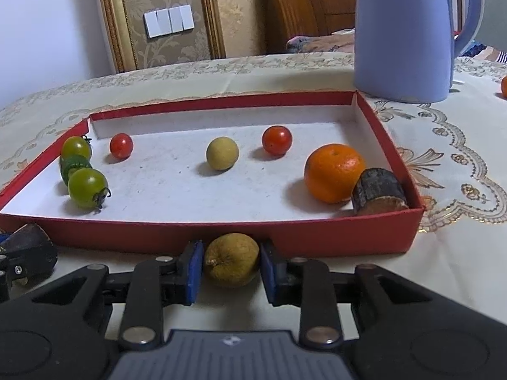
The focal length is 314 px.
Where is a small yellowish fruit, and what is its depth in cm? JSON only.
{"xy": [230, 259], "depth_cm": 13.0}
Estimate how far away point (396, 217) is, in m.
0.146
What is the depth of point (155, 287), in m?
0.077
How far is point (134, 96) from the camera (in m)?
0.521
